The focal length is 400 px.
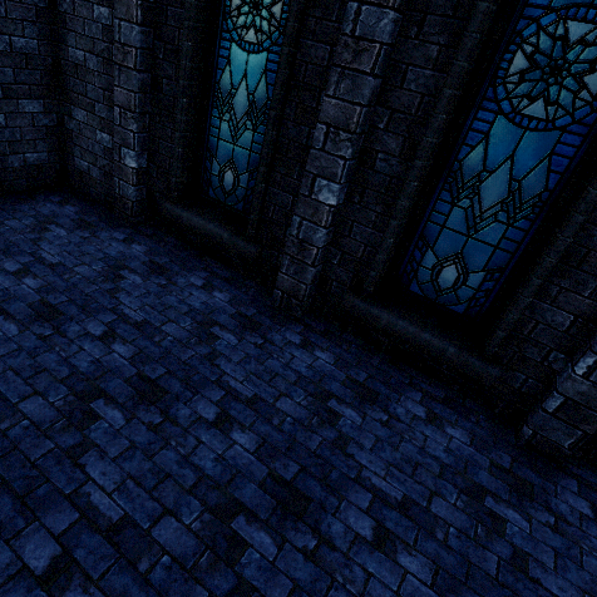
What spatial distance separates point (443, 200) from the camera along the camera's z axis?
164 inches

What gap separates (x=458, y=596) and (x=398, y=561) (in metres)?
0.42

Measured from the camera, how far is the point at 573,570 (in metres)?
3.15

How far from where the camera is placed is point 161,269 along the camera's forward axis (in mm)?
5133

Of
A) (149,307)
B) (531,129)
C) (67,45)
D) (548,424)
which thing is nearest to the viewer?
(531,129)

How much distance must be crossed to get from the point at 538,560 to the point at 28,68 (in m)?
7.81

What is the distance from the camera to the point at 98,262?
4885mm

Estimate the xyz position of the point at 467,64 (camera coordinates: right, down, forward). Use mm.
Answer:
(1362, -1917, 3437)

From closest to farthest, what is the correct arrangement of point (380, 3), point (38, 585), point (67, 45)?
point (38, 585), point (380, 3), point (67, 45)

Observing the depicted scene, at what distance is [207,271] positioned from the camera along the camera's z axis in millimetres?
5371

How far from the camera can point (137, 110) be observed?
5.10 m

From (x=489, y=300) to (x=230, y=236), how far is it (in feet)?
10.1

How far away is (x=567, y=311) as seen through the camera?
3.78 metres

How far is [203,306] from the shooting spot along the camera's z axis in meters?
4.69

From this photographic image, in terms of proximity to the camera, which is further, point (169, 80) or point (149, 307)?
point (169, 80)

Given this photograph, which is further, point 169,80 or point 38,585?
point 169,80

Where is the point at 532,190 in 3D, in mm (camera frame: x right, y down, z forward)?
(2067, -968, 3784)

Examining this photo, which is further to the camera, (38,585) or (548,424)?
(548,424)

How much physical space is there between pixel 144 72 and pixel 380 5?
3.08 m

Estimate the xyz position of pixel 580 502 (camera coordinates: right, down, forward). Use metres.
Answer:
(2.45, 1.79, 3.73)

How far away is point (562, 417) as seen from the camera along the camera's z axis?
12.7 feet

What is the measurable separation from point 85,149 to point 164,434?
488cm

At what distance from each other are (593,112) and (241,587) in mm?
4322
